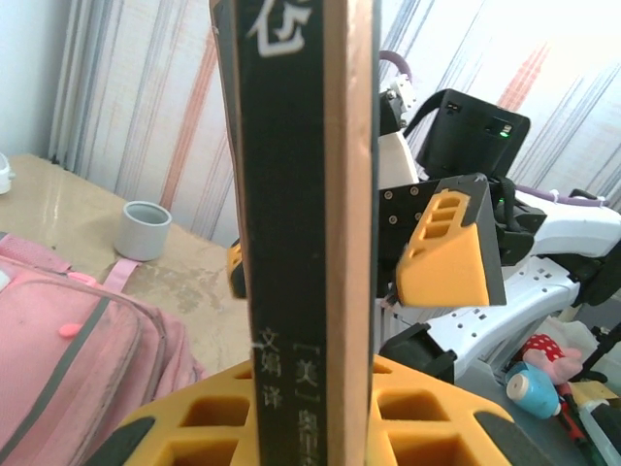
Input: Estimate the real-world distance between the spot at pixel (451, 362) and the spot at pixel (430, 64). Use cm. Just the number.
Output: 47.3
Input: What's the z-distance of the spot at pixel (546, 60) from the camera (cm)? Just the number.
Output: 59.8
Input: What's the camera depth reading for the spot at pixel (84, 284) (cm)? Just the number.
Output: 42.8
